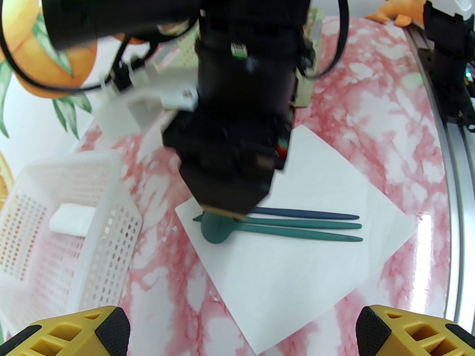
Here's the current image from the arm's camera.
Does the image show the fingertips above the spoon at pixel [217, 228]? no
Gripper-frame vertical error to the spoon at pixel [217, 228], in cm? down by 7.8 centimetres
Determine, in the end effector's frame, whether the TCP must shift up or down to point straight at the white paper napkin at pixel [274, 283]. down
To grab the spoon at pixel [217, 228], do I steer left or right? left
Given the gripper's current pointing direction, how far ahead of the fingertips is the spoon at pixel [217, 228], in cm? 17.6 centimetres
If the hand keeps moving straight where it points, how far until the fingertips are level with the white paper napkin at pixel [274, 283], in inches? 4.7 inches
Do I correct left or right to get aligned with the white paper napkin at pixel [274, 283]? right
